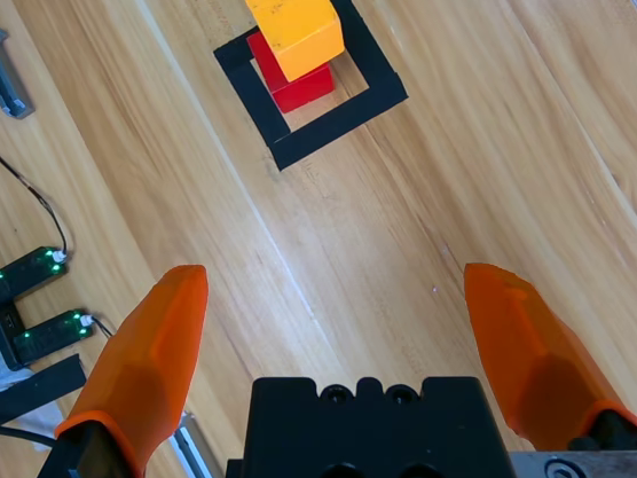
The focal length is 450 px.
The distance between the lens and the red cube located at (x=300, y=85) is 29.1 cm.
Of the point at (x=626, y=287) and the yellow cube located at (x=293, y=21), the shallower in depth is the yellow cube located at (x=293, y=21).
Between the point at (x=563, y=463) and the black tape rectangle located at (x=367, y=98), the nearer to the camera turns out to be the point at (x=563, y=463).
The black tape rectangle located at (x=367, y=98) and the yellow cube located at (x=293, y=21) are 8.9 cm apart.
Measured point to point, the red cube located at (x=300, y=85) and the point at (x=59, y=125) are 19.4 cm apart.
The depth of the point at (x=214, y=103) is 32.8 cm.
